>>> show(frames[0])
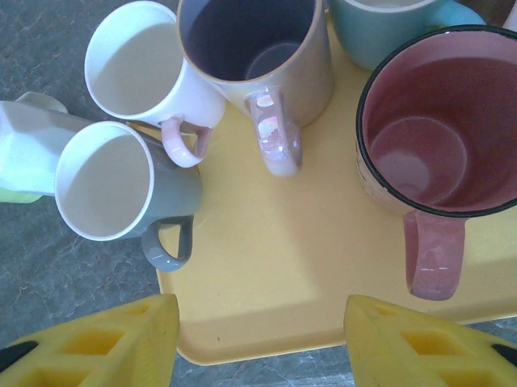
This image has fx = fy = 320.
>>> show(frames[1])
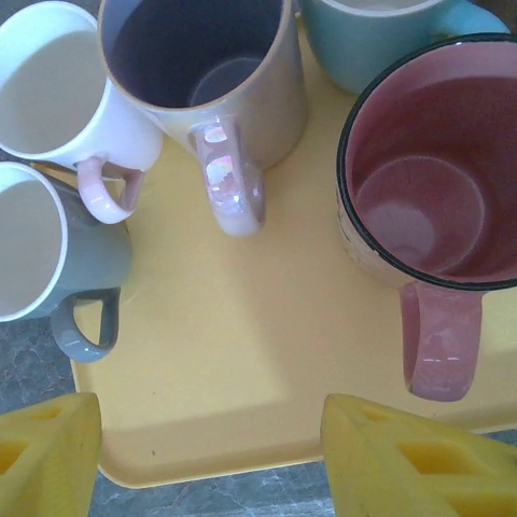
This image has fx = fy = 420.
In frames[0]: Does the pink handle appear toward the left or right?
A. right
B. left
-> A
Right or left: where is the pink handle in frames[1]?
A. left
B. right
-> B
